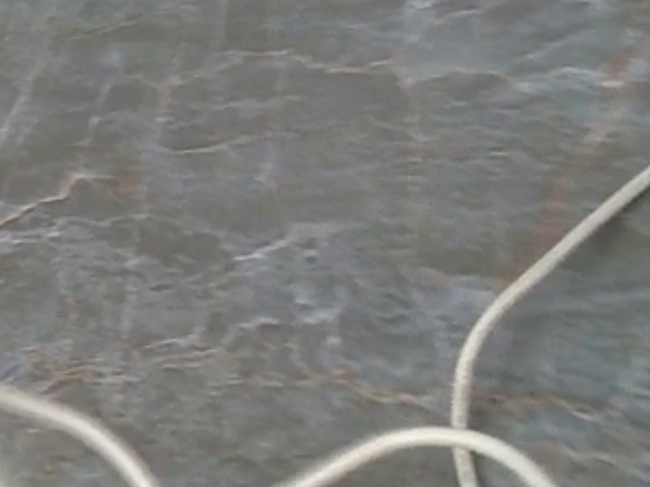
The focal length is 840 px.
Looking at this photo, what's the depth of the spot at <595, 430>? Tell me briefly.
97 millimetres or so.
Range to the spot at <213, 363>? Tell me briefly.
117 millimetres from the camera.
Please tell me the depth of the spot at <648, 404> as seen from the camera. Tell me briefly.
96 millimetres from the camera.
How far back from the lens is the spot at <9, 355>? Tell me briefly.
Roughly 130 millimetres from the viewpoint.
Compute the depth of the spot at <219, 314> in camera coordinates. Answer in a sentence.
That's 121 millimetres.
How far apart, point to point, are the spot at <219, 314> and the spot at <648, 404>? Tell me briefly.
roughly 57 millimetres
